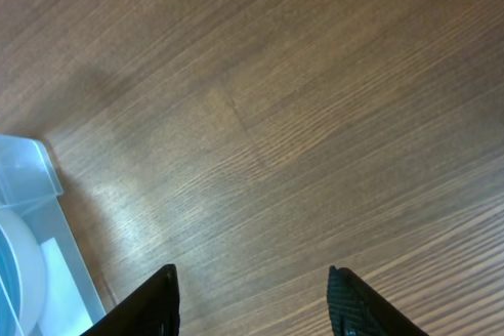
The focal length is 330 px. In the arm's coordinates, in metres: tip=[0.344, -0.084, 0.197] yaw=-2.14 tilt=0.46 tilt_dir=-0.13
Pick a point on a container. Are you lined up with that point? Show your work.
Container: pixel (17, 297)
Spot straight below the gripper: (311, 194)
Offset right in the picture ≈ -0.261 m
Offset up in the picture ≈ -0.096 m
Picture right, in the arm's axes = (cos(yaw), sin(yaw)) = (cos(-2.14), sin(-2.14)) = (-0.539, -0.842)
Picture up, in the arm's axes = (-sin(yaw), cos(yaw)) = (0.842, -0.539)
Move = offset right × picture right + offset up × picture up = -0.261 × (-0.539, -0.842) + (-0.096) × (0.842, -0.539) = (0.060, 0.272) m
Target = tip + move = (0.344, -0.084) + (0.060, 0.272) = (0.404, 0.188) m
Distance to move = √(0.060² + 0.272²) = 0.279 m
Lined up (within 0.02 m)? 0.279 ≥ 0.02, so no
